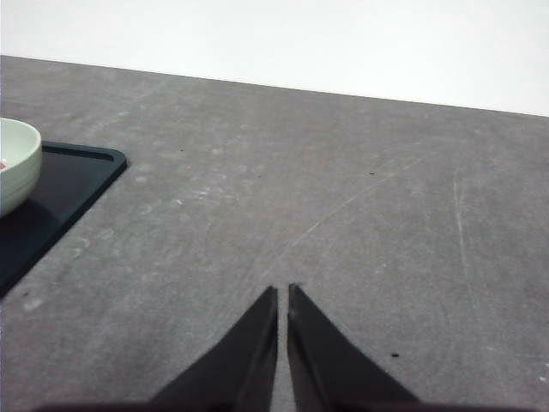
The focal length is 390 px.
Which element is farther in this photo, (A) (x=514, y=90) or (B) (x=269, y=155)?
(A) (x=514, y=90)

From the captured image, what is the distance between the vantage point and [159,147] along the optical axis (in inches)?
18.24

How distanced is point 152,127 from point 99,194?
0.168 meters

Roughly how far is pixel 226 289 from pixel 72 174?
0.718 ft

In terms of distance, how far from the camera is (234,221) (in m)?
0.354

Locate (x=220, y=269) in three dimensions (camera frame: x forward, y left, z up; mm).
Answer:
(301, 47, -50)

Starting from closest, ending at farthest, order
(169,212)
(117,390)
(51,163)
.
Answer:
(117,390) < (169,212) < (51,163)

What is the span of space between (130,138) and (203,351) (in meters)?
0.323

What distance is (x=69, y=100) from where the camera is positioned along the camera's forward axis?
56.0 cm

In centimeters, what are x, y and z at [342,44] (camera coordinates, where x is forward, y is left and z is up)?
(64.9, -10.1, 26.8)

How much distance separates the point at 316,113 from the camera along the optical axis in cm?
60.6

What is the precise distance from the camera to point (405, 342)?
260mm

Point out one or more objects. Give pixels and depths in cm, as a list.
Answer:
- tray (61,193): 36.0 cm

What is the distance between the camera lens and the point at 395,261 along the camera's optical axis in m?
0.326

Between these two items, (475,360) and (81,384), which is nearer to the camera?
(81,384)

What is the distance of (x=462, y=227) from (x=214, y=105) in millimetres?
395

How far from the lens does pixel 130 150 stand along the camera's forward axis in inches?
17.75

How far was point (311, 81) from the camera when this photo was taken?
687mm
